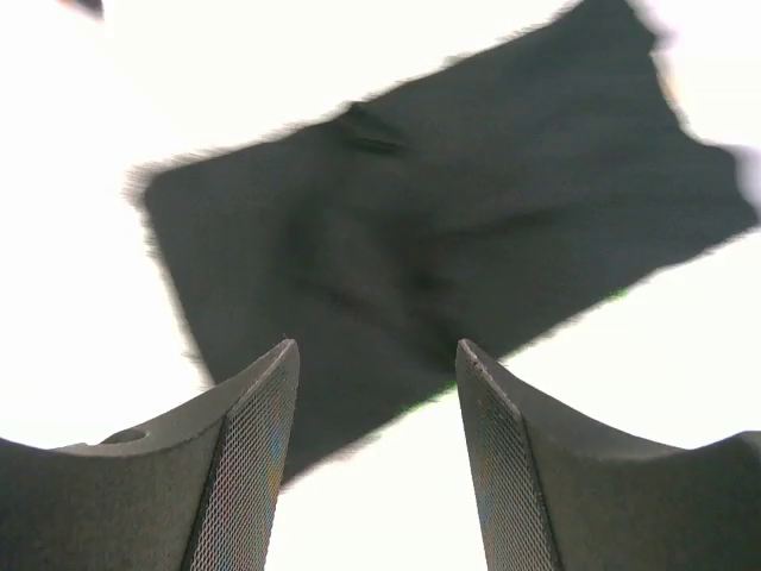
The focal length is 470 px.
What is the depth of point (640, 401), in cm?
32.6
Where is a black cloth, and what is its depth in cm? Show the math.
Position in the image: (477, 202)
Opposite edges: (197, 340), (659, 89)
Span in the image = √((659 - 197)² + (340 - 89)²) = 526 px
Real span ≈ 38.4 cm
Depth = focal length × real span / span in the image = 470 × 38.4 / 526 = 34.3 cm
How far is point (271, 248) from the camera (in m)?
0.324
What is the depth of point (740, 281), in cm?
34.1
